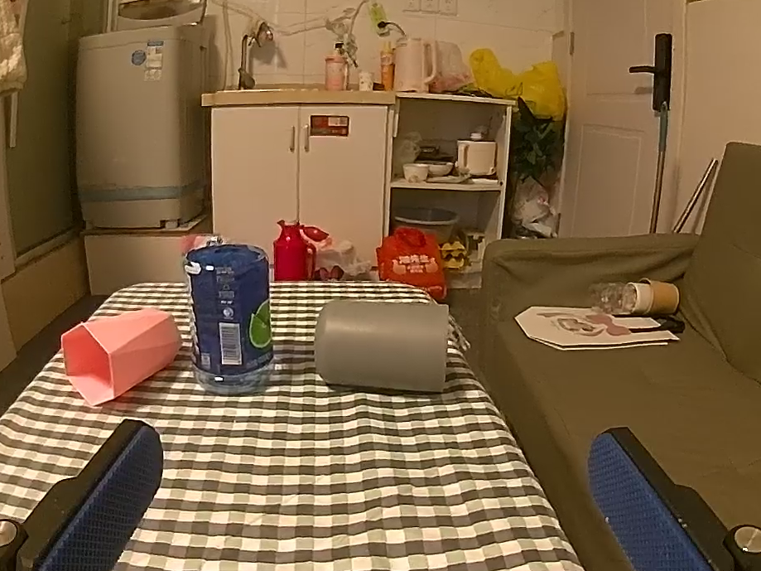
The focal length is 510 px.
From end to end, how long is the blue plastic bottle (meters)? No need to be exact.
0.12 metres
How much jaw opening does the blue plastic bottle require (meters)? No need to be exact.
0.06 metres
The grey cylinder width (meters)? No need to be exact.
0.07 metres
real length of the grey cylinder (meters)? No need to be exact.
0.10 metres
